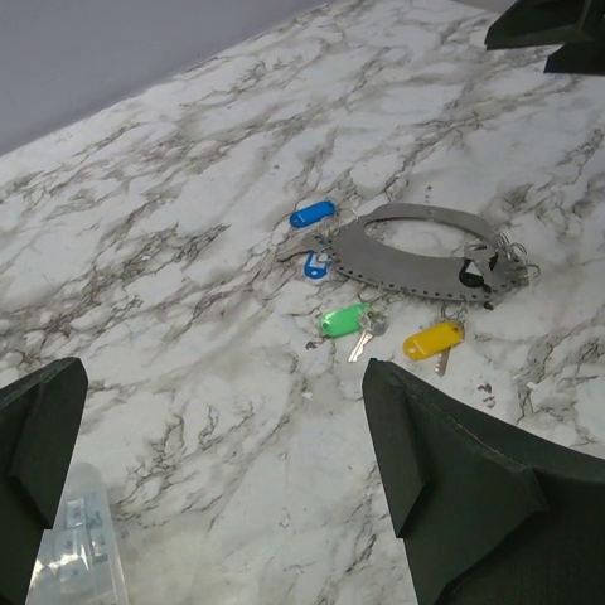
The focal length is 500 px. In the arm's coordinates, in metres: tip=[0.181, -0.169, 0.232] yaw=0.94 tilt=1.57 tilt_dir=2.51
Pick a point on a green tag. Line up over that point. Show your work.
Green tag: pixel (340, 322)
Going straight down, the gripper lands at: (280, 553)
Offset right in the picture ≈ 0.059 m
Offset up in the picture ≈ 0.175 m
Picture right, in the arm's axes = (cos(yaw), sin(yaw)) = (cos(0.94), sin(0.94)) = (0.590, 0.808)
Picture up, in the arm's axes = (-sin(yaw), cos(yaw)) = (-0.808, 0.590)
Move = offset right * picture right + offset up * picture up = 0.059 * (0.590, 0.808) + 0.175 * (-0.808, 0.590) = (-0.107, 0.151) m
Goal = tip + move = (0.181, -0.169) + (-0.107, 0.151) = (0.074, -0.018) m
Length of the move = sqrt((-0.107)^2 + 0.151^2) = 0.185 m
Lined up before moving (within 0.02 m)? 0.185 >= 0.02, so no
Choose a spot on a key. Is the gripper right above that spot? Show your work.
Key: pixel (372, 322)
Going straight down, the gripper lands at: (280, 553)
Offset right in the picture ≈ 0.085 m
Offset up in the picture ≈ 0.174 m
Picture right, in the arm's axes = (cos(yaw), sin(yaw)) = (cos(0.94), sin(0.94)) = (0.590, 0.808)
Picture up, in the arm's axes = (-sin(yaw), cos(yaw)) = (-0.808, 0.590)
Move = offset right * picture right + offset up * picture up = 0.085 * (0.590, 0.808) + 0.174 * (-0.808, 0.590) = (-0.090, 0.171) m
Goal = tip + move = (0.181, -0.169) + (-0.090, 0.171) = (0.091, 0.002) m
Length of the move = sqrt((-0.090)^2 + 0.171^2) = 0.193 m
Lined up (within 0.02 m)? 0.193 >= 0.02, so no
